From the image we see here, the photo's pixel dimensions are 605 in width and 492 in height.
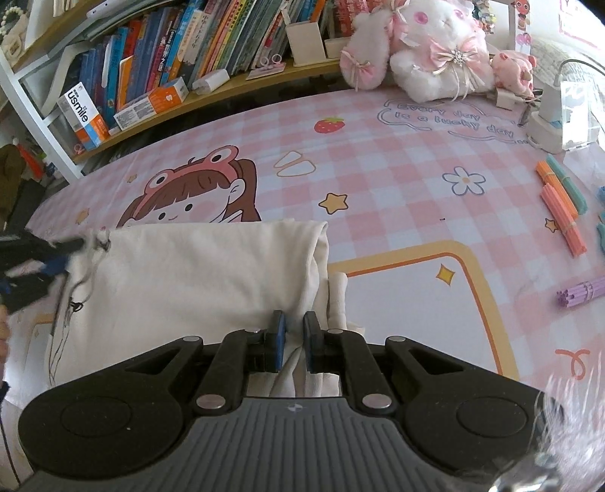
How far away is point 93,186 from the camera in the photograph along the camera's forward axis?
427mm

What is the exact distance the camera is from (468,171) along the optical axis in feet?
0.74

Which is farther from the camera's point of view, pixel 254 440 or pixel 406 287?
pixel 406 287

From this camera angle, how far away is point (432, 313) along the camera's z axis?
0.538 feet

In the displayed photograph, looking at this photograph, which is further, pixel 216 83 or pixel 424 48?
pixel 216 83

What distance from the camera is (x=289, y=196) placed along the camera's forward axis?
0.851 ft

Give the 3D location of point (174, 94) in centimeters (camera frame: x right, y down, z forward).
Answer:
(-20.8, -27.8, 41.0)

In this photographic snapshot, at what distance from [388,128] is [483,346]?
253mm

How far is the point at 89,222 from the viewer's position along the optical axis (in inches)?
13.75

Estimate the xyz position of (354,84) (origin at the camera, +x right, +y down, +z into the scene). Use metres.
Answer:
(0.092, -0.250, 0.360)

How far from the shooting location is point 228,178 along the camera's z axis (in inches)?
11.93

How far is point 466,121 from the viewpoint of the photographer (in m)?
0.27

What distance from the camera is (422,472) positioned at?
0.110ft

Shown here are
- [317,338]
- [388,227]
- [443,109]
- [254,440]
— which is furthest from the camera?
[443,109]

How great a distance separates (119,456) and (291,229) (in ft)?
0.48

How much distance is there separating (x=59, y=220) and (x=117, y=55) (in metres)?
0.34

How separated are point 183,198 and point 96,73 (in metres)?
0.42

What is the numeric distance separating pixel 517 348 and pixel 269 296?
0.16m

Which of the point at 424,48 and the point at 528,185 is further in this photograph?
the point at 424,48

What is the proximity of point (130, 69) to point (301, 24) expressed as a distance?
0.34 m

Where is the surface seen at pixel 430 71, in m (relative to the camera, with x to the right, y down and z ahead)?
(0.172, -0.224, 0.267)

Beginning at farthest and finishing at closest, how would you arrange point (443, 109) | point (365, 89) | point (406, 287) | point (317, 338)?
point (365, 89)
point (443, 109)
point (406, 287)
point (317, 338)

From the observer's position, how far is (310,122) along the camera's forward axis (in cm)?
33.6
